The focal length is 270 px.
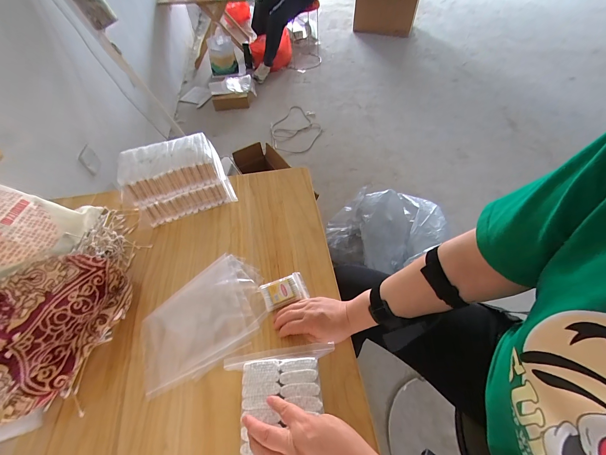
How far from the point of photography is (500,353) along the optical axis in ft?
1.361

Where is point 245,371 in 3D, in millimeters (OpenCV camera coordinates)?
(-88, 220, 407)

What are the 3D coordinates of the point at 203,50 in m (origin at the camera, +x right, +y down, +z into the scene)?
(-0.651, -1.158, 1.742)

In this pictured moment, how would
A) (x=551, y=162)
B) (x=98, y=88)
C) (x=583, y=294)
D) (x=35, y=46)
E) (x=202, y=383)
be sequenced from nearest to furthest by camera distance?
(x=583, y=294) < (x=202, y=383) < (x=35, y=46) < (x=98, y=88) < (x=551, y=162)

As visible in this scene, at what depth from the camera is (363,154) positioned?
1.573m

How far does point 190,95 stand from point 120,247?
1.499m

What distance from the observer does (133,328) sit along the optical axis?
21.21 inches

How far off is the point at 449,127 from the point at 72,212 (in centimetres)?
186.9

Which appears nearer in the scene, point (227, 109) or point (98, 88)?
point (98, 88)

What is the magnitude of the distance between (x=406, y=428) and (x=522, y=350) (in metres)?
0.733

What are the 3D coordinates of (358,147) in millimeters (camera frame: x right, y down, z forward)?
(336, -487, 1621)

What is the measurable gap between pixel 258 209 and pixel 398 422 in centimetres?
77.3

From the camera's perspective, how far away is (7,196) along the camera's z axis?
21.75 inches

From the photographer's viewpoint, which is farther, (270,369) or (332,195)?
(332,195)

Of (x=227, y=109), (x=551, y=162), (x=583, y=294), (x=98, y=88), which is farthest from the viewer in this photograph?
(x=227, y=109)

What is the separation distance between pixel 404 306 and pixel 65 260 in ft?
2.113

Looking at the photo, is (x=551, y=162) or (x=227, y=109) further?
(x=227, y=109)

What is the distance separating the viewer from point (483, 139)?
5.213ft

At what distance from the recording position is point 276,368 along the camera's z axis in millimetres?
409

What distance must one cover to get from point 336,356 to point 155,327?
35.0cm

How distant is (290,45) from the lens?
1.890 meters

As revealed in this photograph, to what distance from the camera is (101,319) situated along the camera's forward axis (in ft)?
1.558

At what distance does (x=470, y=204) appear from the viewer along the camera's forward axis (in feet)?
4.369
